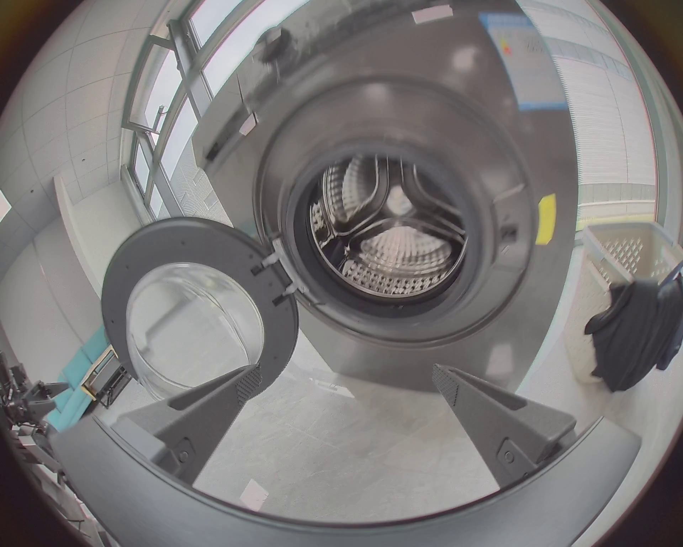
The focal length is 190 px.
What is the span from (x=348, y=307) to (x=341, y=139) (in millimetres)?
302

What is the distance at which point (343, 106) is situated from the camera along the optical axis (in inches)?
6.55

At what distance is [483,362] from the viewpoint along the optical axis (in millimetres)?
297

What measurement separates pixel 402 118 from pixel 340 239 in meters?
0.490

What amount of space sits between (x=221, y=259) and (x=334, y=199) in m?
0.402

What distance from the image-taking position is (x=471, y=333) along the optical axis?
0.273 meters

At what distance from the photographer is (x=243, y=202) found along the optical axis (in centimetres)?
32.3

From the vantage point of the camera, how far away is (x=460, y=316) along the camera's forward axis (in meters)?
0.267

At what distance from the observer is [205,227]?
10.86 inches

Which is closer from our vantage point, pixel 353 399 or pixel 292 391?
pixel 353 399

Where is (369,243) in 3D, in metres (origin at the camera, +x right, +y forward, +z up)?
(0.090, 0.598, 0.096)

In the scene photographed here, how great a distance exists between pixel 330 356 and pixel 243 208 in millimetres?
471

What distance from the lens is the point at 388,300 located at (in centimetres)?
38.5

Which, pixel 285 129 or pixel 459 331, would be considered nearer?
pixel 285 129

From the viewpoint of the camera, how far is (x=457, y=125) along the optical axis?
13.5 cm

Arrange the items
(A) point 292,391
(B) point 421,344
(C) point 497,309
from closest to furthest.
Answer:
1. (C) point 497,309
2. (B) point 421,344
3. (A) point 292,391

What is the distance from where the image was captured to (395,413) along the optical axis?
1.456 feet

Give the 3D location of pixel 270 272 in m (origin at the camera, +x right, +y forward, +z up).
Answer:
(-0.140, 0.354, 0.001)

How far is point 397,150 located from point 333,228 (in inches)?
18.29

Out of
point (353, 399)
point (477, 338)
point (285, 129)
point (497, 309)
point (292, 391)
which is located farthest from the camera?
point (292, 391)

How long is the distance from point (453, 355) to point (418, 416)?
0.249m

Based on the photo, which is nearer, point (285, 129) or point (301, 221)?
point (285, 129)

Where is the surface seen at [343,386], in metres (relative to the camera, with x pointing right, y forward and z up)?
(0.007, 0.589, -0.399)
